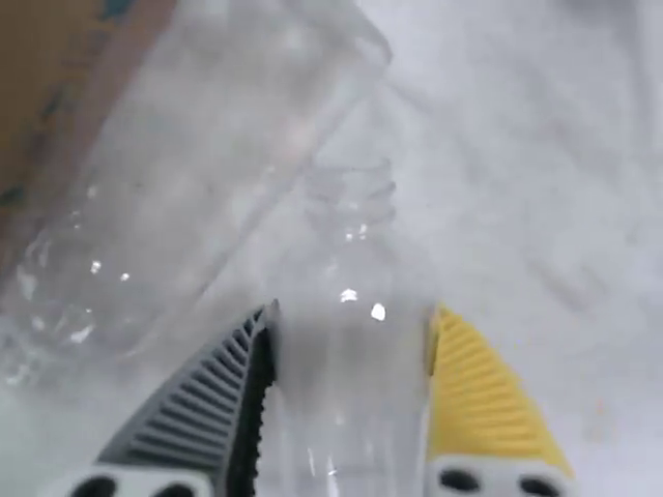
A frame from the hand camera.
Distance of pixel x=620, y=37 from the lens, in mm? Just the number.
97

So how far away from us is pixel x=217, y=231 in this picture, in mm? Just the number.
116

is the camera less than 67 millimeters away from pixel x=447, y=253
No.

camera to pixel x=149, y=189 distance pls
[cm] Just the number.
11.1

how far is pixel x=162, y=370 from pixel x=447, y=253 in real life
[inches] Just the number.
3.4

